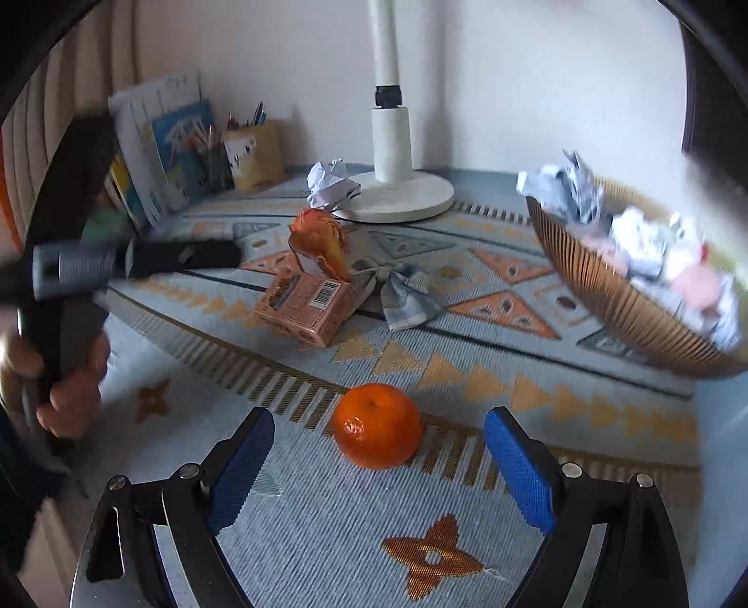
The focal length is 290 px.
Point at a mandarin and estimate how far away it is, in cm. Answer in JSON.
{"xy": [377, 425], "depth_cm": 11.2}
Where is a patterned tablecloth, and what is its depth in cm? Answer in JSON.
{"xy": [327, 539], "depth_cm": 10.3}
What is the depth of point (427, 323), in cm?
18.8
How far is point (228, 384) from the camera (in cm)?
16.4
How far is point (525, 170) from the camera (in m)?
0.32
